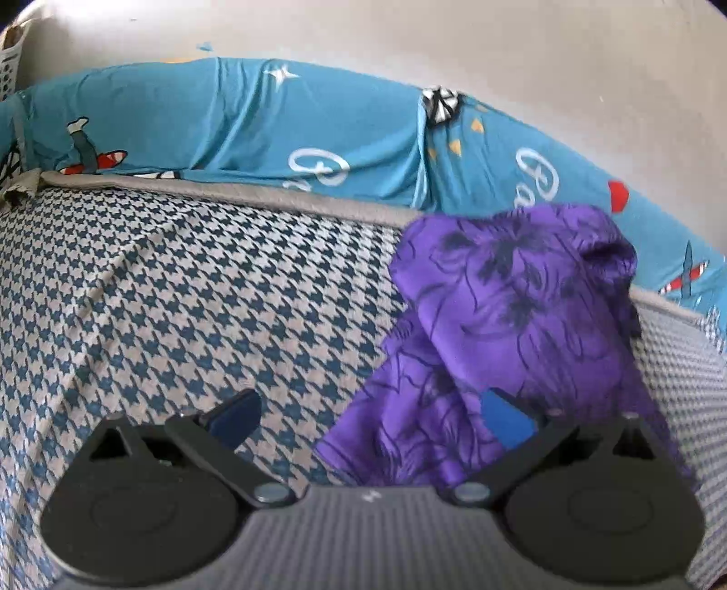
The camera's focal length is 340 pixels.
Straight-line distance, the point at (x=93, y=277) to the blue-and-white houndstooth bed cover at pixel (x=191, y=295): 0.116 meters.
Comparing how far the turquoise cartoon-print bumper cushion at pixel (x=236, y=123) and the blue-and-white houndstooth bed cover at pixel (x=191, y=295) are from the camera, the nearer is the blue-and-white houndstooth bed cover.
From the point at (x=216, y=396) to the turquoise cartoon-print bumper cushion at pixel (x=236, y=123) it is 0.331 meters.
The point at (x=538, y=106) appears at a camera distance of 0.425 meters.
